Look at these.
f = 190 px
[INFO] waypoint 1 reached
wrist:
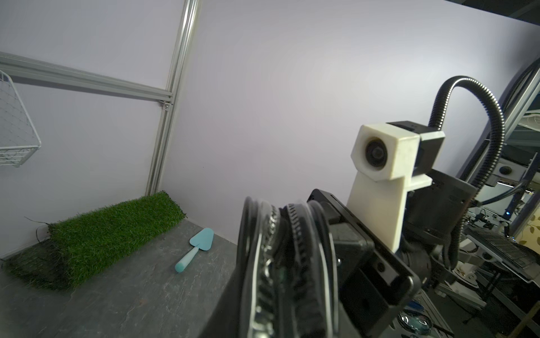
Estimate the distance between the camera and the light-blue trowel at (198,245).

63.5 cm

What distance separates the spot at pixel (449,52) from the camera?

52.6 cm

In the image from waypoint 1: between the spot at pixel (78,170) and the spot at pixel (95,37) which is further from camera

The spot at pixel (78,170)

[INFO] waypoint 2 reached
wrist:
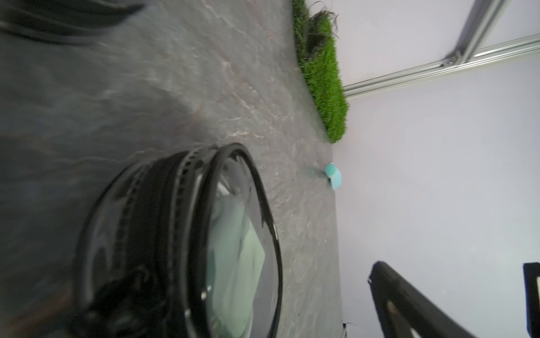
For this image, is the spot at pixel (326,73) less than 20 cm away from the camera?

No

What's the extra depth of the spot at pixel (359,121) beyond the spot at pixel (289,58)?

35.7 cm

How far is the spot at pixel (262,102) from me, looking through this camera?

20.6 cm

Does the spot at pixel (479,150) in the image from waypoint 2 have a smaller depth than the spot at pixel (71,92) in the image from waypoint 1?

No

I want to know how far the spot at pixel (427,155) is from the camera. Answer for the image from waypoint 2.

55.8 cm

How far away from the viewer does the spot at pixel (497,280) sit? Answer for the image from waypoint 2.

44.6 cm

